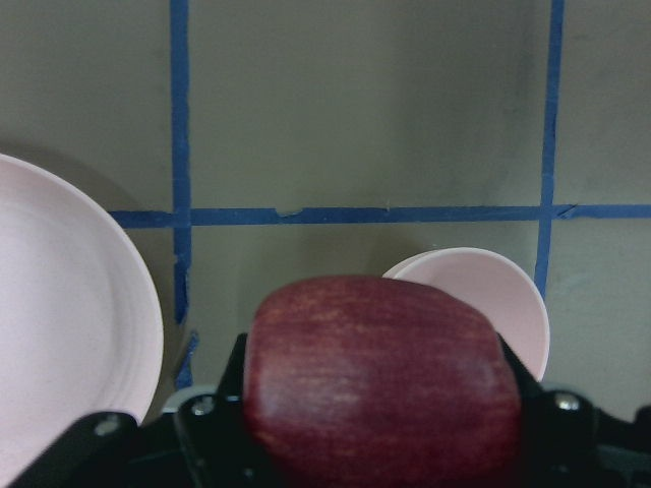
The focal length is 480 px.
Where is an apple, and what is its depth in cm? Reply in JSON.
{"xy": [380, 381], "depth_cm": 11.3}
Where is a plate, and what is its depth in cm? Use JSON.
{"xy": [478, 277], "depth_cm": 29.5}
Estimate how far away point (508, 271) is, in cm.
27.9
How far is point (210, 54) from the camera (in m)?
0.270
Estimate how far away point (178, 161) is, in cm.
27.4
